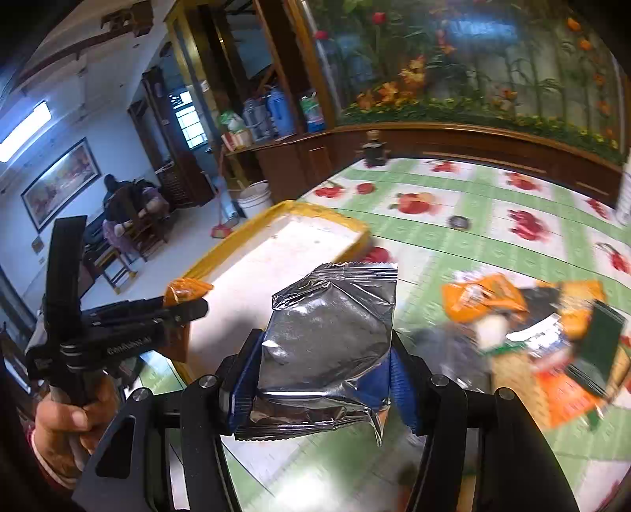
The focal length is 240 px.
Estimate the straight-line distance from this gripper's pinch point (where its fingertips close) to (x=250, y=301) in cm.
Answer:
21.0

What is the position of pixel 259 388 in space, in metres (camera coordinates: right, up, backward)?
(-0.027, -0.050, -0.092)

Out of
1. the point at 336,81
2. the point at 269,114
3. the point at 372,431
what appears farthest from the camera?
the point at 269,114

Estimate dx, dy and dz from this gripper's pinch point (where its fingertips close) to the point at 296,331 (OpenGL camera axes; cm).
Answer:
(-1.3, 0.9, 1.8)

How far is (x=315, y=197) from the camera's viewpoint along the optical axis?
0.504 m

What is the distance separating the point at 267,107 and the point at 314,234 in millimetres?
1555

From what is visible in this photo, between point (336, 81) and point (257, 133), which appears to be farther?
point (257, 133)

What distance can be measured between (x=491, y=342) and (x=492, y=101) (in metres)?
1.221

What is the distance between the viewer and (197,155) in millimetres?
3606

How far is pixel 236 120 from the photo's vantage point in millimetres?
1626

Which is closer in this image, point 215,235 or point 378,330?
point 378,330

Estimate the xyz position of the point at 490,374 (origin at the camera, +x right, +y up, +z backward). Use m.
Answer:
(0.132, -0.081, -0.144)

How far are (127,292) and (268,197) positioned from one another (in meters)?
1.948

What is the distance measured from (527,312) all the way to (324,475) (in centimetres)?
22.9

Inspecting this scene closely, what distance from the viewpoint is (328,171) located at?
59.13 inches

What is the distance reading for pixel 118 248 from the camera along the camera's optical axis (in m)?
2.333

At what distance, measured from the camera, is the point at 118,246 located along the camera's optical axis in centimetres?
230.6

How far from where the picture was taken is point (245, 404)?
79 mm

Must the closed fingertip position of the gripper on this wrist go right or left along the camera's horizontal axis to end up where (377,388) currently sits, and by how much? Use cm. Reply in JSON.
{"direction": "right", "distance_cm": 2.2}

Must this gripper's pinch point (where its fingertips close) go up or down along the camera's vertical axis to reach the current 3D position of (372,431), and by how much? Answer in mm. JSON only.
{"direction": "down", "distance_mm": 94}

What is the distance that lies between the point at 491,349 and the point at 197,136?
5694 millimetres

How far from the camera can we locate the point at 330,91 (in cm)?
117.9

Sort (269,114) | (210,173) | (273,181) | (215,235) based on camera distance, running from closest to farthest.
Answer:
(269,114)
(273,181)
(215,235)
(210,173)

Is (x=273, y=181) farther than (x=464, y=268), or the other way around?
(x=273, y=181)

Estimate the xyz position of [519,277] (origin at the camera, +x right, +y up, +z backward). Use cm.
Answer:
(24.0, -0.7, -22.3)

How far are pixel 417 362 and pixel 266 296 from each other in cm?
25.4

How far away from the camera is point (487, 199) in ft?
1.164
